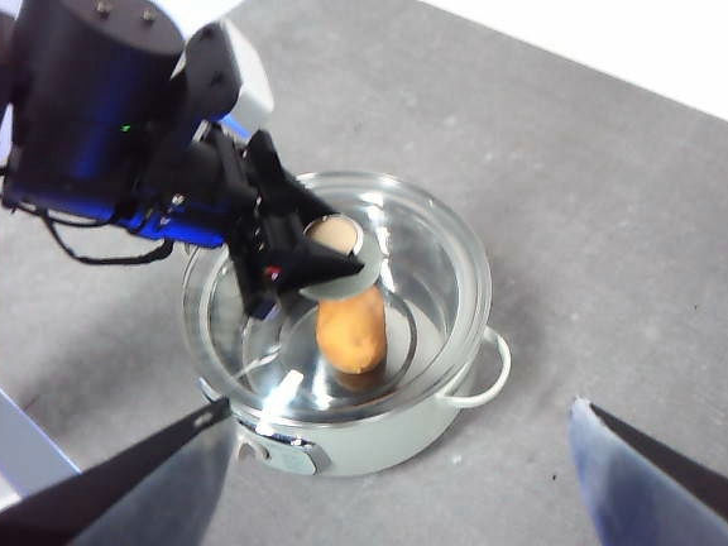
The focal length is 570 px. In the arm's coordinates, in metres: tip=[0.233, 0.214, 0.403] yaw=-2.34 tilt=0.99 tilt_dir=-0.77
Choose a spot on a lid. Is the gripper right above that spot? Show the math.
Lid: at (268, 365)
Where the gripper would land: below the image
Offset right in the image ~ -0.123 m
Offset up in the image ~ 0.199 m
Image right, in the arm's axes = (cos(yaw), sin(yaw)) = (cos(-2.34), sin(-2.34)) = (-0.696, -0.718)
Image up, in the arm's axes = (-sin(yaw), cos(yaw)) = (0.718, -0.696)
Move = offset right * image right + offset up * image up = -0.123 * (-0.696, -0.718) + 0.199 * (0.718, -0.696) = (0.228, -0.050) m
New position = tip + move = (0.233, 0.214) + (0.228, -0.050) = (0.461, 0.164) m
Distance to move = sqrt(0.228**2 + (-0.050)**2) = 0.233 m
Lined up (within 0.02 m)? 0.233 >= 0.02, so no
